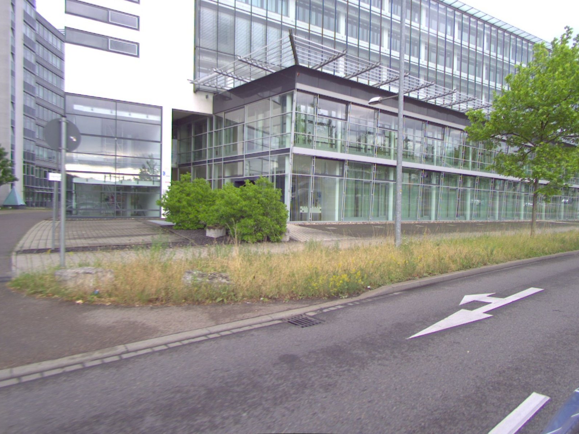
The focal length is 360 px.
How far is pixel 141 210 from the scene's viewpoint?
81.5ft

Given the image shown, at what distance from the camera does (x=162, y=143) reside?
25.3 m

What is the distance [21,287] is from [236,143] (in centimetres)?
2457

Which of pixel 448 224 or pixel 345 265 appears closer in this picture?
pixel 345 265

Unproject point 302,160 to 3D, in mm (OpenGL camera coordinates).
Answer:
(896, 3644, -24036)

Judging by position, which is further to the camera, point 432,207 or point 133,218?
point 432,207

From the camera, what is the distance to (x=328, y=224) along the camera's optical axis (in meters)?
21.7

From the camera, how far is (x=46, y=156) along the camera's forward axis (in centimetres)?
6633

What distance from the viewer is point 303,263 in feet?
25.5

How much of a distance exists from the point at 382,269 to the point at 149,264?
485cm

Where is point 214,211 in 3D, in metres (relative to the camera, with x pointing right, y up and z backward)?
(-3.26, 0.26, -15.64)

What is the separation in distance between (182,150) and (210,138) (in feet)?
8.96

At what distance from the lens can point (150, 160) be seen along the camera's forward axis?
2767cm

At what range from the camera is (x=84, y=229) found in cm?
1590

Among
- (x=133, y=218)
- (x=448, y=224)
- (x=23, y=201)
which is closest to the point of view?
(x=133, y=218)

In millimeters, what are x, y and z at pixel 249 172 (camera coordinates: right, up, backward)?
(-2686, 2908, -24558)

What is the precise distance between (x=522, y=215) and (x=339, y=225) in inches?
1093

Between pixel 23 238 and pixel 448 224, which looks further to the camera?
pixel 448 224

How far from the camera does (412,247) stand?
11.0m

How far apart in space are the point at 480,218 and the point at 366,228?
18.5 meters

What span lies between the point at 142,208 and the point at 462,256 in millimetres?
25654

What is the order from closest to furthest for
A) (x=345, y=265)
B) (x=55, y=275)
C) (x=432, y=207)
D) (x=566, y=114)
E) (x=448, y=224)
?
(x=55, y=275)
(x=345, y=265)
(x=566, y=114)
(x=448, y=224)
(x=432, y=207)

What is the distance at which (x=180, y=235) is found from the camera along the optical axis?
14.3m
